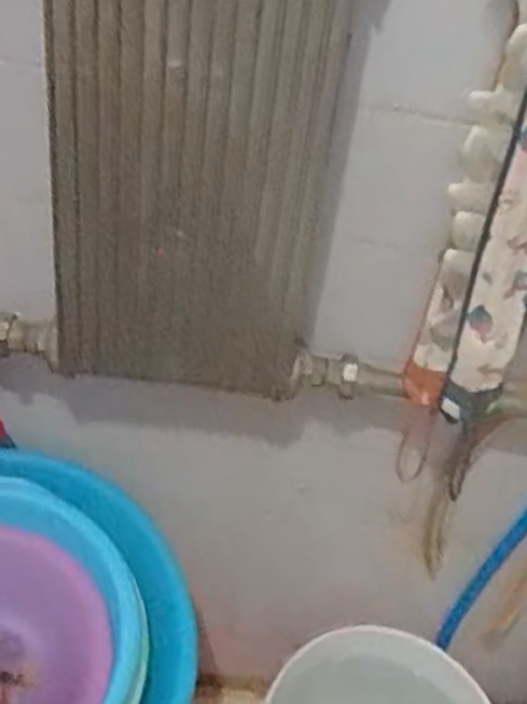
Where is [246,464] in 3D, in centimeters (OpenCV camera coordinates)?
(-2.2, 14.2, 109.3)

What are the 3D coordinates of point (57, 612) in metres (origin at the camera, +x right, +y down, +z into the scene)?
(-0.233, 0.292, 0.969)

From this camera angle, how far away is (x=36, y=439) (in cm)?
106.5

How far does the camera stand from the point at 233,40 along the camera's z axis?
0.636 metres

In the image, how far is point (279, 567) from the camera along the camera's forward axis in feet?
4.048

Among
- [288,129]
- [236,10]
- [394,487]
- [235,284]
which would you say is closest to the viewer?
[236,10]

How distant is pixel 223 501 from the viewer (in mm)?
1147

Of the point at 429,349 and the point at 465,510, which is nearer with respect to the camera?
the point at 429,349

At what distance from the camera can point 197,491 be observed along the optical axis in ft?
3.738

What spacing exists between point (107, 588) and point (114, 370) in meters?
0.259

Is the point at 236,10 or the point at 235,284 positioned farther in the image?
the point at 235,284

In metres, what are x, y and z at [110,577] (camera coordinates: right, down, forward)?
(-0.174, 0.253, 0.971)

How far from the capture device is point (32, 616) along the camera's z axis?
3.177 ft

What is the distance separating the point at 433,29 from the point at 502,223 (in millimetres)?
178

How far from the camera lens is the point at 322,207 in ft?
2.475

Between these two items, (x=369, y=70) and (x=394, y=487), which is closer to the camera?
(x=369, y=70)

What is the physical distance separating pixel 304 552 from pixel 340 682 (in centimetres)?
17.5

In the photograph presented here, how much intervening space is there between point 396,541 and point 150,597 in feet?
1.195

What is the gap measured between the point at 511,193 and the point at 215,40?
0.923 feet

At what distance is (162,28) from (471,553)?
0.825m

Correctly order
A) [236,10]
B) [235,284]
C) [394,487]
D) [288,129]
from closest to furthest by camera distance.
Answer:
[236,10], [288,129], [235,284], [394,487]

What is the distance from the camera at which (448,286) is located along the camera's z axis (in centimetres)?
79.7

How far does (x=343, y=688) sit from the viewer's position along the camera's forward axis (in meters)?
1.182
